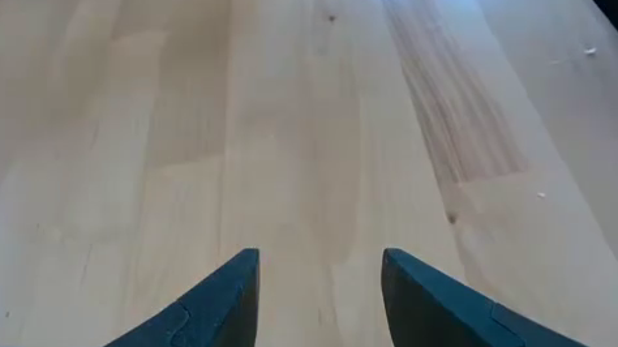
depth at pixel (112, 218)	0.205 m
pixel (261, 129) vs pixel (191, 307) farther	Pixel (261, 129)
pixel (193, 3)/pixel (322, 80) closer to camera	Pixel (322, 80)
